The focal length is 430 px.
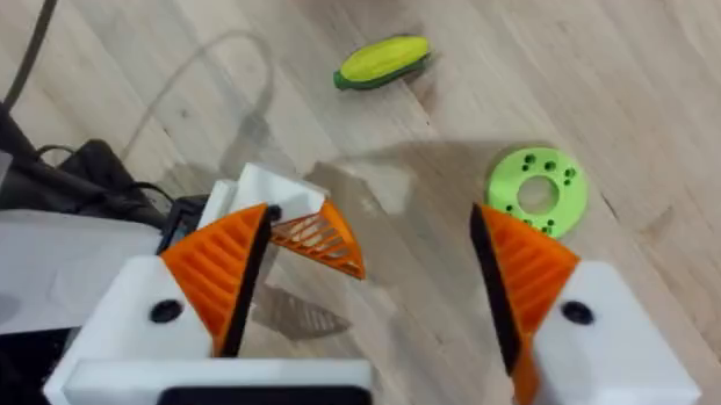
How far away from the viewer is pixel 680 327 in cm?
41.0

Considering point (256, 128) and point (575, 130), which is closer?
point (575, 130)

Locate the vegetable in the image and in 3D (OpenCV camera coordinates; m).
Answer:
(384, 60), at (0.022, -0.130, 0.388)

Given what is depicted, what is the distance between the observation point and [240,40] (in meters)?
0.432

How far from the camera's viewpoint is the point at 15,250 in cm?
19.0

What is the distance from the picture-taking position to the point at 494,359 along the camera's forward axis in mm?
434

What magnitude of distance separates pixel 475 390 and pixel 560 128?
27.8cm

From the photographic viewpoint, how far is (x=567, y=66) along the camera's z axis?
15.70 inches

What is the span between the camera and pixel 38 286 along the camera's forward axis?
0.665 ft

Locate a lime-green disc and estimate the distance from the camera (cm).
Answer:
[535, 192], 41.1 cm

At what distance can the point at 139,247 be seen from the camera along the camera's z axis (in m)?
0.242

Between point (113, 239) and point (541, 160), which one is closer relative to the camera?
point (113, 239)

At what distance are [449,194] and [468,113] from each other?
82 mm

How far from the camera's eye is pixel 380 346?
0.447 meters

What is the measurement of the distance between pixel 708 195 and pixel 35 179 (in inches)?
21.05

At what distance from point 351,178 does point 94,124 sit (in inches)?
11.21

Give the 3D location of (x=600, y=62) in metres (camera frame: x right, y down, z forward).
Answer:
(0.226, -0.132, 0.395)

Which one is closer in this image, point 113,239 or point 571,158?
point 113,239

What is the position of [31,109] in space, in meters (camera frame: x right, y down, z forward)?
(-0.359, -0.102, 0.468)
